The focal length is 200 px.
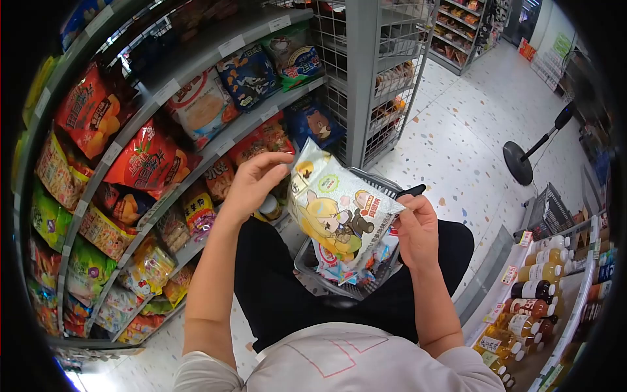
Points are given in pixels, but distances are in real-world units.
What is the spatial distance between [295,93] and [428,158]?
3.022 feet

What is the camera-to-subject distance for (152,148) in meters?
0.281

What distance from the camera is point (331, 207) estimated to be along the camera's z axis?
0.308 metres

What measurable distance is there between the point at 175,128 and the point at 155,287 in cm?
56.6

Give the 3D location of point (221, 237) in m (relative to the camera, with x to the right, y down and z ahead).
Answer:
(-0.144, 0.062, 0.273)

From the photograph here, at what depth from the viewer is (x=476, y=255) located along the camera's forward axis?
0.855 meters

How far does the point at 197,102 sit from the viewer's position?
1.228 feet

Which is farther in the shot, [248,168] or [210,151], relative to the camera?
[210,151]

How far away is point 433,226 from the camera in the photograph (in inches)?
10.85

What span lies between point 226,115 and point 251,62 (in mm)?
152

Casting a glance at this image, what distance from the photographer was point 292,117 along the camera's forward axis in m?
0.613

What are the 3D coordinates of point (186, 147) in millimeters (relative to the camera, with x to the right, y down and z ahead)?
(-349, -129, 442)

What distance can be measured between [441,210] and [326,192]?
0.926 m

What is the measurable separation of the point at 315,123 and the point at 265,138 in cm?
17.3

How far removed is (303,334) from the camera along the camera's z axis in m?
0.347

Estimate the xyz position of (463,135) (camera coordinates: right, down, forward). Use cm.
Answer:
(107.1, -44.0, 114.2)

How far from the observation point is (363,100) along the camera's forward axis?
501 mm

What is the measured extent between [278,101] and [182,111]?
259 mm

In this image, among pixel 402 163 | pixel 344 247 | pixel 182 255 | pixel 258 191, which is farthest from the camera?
pixel 402 163

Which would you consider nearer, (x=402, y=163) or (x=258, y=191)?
(x=258, y=191)

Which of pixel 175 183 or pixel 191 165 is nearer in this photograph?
pixel 175 183

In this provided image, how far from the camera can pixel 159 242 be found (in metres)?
0.545

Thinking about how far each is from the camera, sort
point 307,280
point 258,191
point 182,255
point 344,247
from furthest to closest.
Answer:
point 307,280 > point 182,255 > point 344,247 > point 258,191
